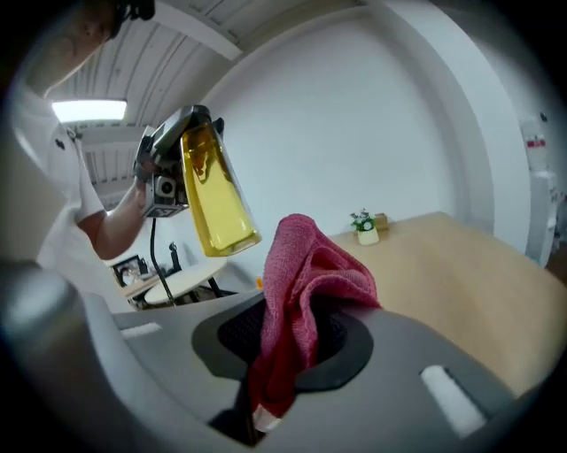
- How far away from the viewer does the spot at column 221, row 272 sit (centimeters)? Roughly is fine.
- Roughly 185 cm from the viewpoint.
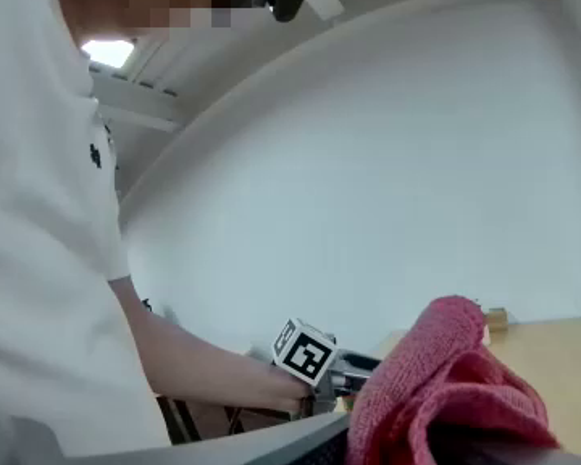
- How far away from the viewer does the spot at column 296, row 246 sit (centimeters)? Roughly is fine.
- Roughly 158 cm from the viewpoint.
